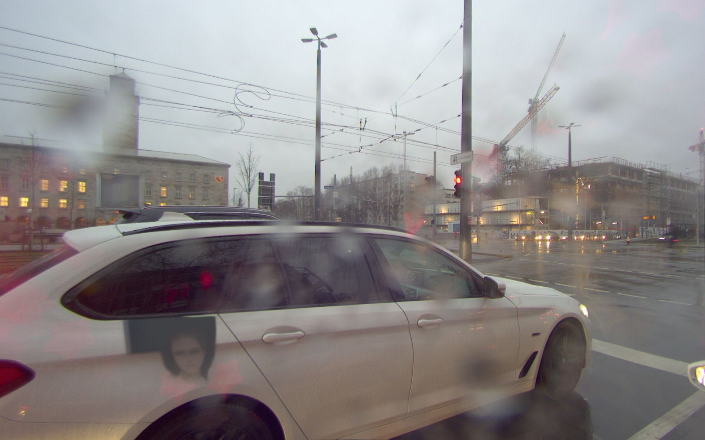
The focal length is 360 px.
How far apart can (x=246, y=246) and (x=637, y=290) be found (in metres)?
9.20

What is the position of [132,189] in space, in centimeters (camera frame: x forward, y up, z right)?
(4744, 424, -2918)

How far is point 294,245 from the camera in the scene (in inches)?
85.1

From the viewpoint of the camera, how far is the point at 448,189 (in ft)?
49.3

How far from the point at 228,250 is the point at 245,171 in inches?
821

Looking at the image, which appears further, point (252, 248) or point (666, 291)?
point (666, 291)

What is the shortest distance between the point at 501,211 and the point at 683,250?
186ft

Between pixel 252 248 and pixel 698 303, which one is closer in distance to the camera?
pixel 252 248

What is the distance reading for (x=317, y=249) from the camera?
2249 millimetres

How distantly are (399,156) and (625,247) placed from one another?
34393 mm

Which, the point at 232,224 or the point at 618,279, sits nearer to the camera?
the point at 232,224

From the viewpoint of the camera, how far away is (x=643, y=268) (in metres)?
11.7

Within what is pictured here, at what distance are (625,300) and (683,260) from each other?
21.8 m

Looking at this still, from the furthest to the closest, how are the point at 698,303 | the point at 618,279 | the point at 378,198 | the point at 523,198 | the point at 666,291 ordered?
1. the point at 523,198
2. the point at 378,198
3. the point at 618,279
4. the point at 666,291
5. the point at 698,303

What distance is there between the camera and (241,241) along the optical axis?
2039mm

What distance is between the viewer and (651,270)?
37.3 feet

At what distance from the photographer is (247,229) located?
2.03m

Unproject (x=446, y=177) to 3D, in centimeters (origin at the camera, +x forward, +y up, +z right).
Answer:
(1520, 182, 383)

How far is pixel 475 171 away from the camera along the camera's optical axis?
47.4ft

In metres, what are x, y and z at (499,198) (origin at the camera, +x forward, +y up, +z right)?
(78.81, 5.04, 31.41)

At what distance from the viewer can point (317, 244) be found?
228 cm

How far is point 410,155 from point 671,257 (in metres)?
20.2

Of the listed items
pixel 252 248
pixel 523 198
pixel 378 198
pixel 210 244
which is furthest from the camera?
pixel 523 198
